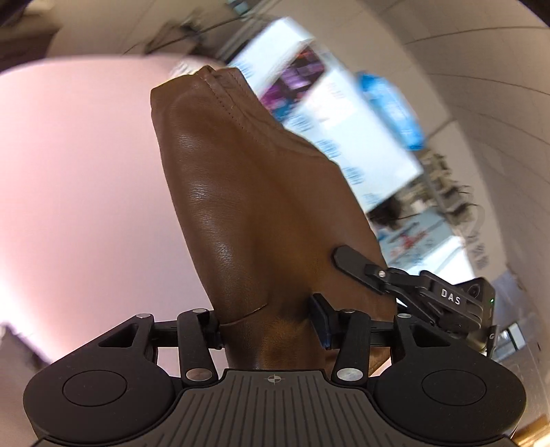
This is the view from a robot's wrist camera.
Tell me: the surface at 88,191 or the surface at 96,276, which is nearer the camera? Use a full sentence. Of the two, the surface at 88,191 and the surface at 96,276, the one nearest the camera is the surface at 96,276.
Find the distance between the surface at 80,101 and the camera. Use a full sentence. In camera coordinates, the surface at 80,101 has a depth of 217 mm.
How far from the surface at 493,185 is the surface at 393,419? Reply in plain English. Straight-line distance, the surface at 393,419 to the surface at 493,185: 4929 mm.
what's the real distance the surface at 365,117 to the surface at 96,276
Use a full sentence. The distance separating the surface at 365,117 and the surface at 96,276 is roughly 535 mm.
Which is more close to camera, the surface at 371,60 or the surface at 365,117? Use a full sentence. In the comparison between the surface at 371,60 and the surface at 365,117, the closer to the camera is the surface at 365,117.
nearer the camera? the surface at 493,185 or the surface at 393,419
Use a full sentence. In the depth comparison of the surface at 493,185 and the surface at 393,419, the closer one is the surface at 393,419.
